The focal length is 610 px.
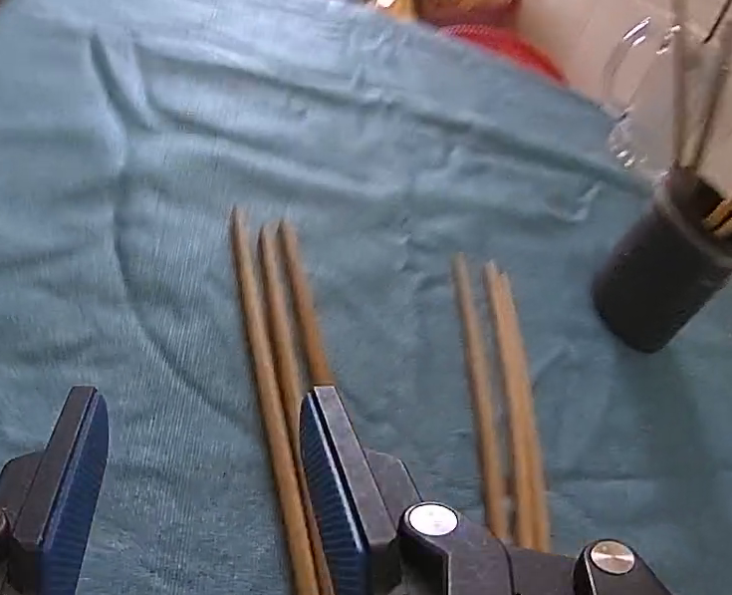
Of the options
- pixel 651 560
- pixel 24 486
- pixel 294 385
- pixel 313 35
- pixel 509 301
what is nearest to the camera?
pixel 24 486

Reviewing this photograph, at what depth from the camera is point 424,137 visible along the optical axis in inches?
17.68

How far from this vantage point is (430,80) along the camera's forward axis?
52.9cm

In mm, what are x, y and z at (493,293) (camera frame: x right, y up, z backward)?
(76, 1, -358)

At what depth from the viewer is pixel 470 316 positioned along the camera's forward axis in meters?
0.335

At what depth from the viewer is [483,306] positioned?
34.7 centimetres

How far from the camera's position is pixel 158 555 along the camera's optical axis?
0.188 meters

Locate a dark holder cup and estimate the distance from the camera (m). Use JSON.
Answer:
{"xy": [671, 270], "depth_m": 0.351}

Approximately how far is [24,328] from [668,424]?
1.203 ft

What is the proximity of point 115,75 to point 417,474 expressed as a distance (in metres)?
0.300

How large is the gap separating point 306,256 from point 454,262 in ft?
0.318

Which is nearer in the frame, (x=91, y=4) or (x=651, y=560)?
(x=651, y=560)

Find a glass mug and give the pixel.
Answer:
(644, 81)

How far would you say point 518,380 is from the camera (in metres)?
0.317

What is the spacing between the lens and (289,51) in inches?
18.14

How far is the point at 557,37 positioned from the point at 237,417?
115.3 centimetres

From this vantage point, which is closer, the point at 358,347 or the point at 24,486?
the point at 24,486

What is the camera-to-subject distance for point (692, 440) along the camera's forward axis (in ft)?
1.167

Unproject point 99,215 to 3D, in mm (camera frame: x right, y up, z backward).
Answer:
(-127, 39, -271)
